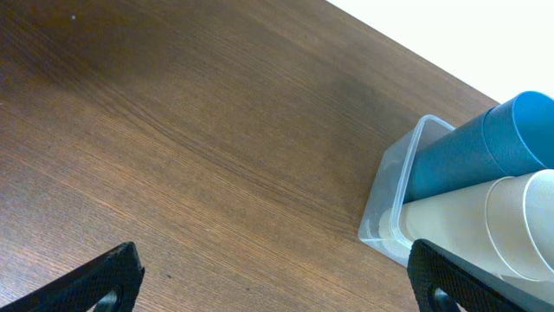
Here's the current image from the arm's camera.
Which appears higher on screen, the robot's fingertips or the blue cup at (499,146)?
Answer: The blue cup at (499,146).
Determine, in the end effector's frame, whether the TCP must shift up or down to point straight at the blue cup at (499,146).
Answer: Down.
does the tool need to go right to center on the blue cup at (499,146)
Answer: Yes.
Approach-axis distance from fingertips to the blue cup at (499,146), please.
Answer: 17.3 cm.
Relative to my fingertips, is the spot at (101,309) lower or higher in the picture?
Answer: Lower.
